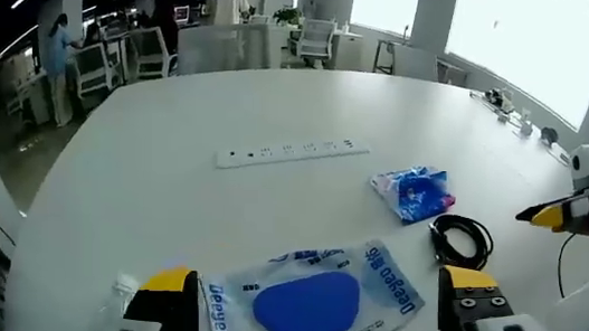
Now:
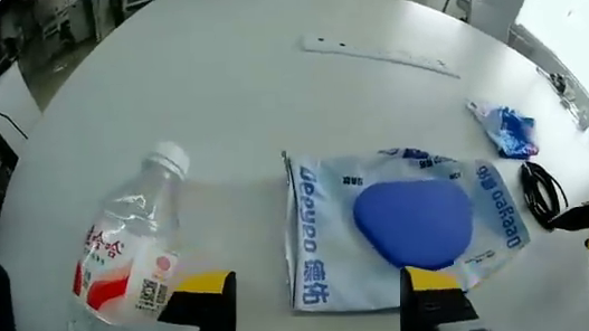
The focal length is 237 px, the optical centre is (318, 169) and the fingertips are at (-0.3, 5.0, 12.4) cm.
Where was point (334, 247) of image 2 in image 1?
out of view
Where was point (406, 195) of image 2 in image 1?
[295, 291]
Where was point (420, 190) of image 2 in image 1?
[309, 284]
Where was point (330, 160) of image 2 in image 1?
[232, 275]
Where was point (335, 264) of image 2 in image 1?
out of view
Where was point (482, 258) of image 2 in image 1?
[371, 329]
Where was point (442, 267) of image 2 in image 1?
out of view
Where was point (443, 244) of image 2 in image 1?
[329, 323]
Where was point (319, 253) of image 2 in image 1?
out of view
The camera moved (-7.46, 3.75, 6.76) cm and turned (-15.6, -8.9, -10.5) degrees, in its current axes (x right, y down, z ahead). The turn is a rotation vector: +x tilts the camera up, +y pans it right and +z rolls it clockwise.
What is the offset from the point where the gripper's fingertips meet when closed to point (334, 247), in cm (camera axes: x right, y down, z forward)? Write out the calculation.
Same point in image 1: out of view, so can't triangulate
Estimated depth ≈ 14.6 cm
Right of the camera ≈ 1.0 cm
Down from the camera ≈ 5.0 cm
From the fingertips = (right, down, depth) - fingertips = (1.0, 5.0, 14.6) - (-0.3, 5.0, 12.4) = (1.3, 0.0, 2.2) cm
Between the fingers? no
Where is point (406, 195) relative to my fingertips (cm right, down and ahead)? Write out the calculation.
Same point in image 1: (295, 291)
Lens distortion: too large to triangulate
Estimated depth ≈ 17.6 cm
Right of the camera ≈ 6.9 cm
Down from the camera ≈ 2.0 cm
From the fingertips = (right, down, depth) - fingertips = (6.9, 2.0, 17.6) - (-0.3, 5.0, 12.4) = (7.2, -3.0, 5.2) cm
Between the fingers? no
